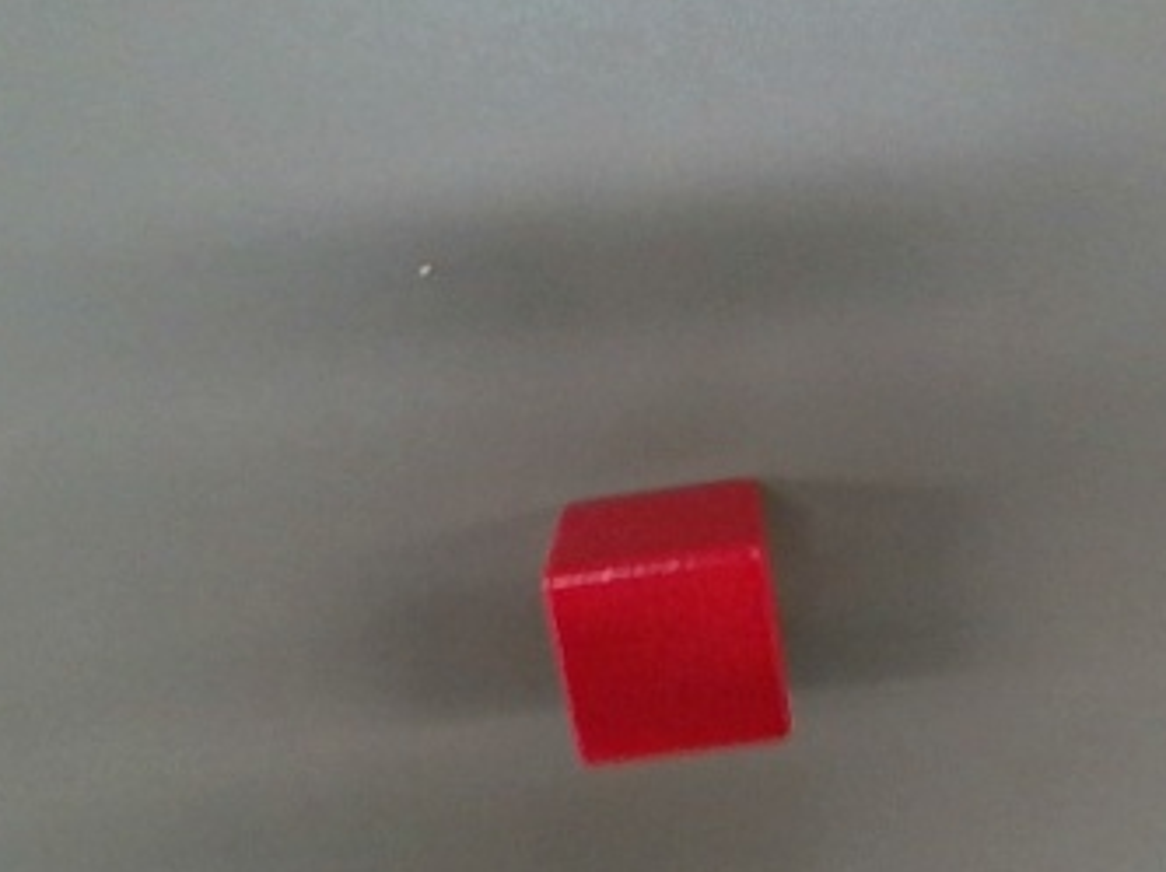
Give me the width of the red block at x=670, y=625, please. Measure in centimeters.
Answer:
5.1
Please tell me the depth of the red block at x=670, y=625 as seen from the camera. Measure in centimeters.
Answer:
29.8
